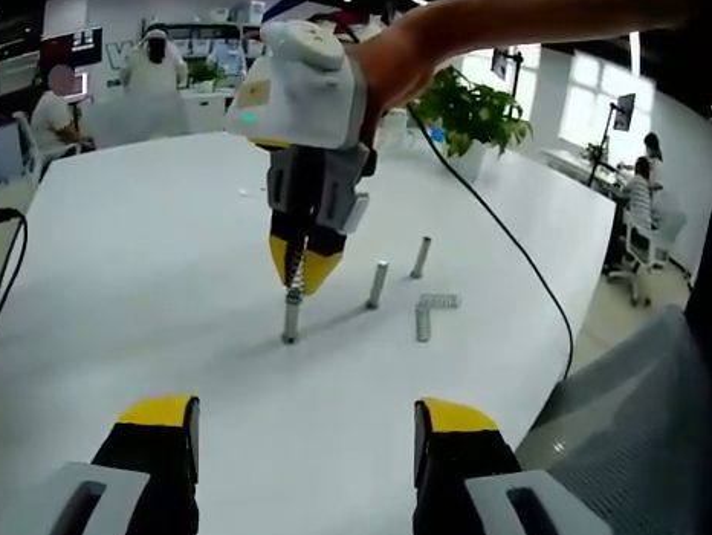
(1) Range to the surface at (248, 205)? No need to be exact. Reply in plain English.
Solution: Relative to the camera, the surface at (248, 205) sits at a depth of 0.54 m.
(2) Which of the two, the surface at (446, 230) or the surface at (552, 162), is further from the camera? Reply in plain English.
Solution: From the camera's viewpoint, the farther of the surface at (446, 230) and the surface at (552, 162) is the surface at (552, 162).
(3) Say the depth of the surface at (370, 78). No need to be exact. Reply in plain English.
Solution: The surface at (370, 78) lies at roughly 0.19 m from the camera.
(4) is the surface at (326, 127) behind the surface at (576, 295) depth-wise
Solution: No
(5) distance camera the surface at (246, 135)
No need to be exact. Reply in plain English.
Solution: The distance from the camera to the surface at (246, 135) comes out to 0.17 m.
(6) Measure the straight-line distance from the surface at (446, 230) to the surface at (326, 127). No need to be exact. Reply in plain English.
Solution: The distance from the surface at (446, 230) to the surface at (326, 127) is 0.46 m.
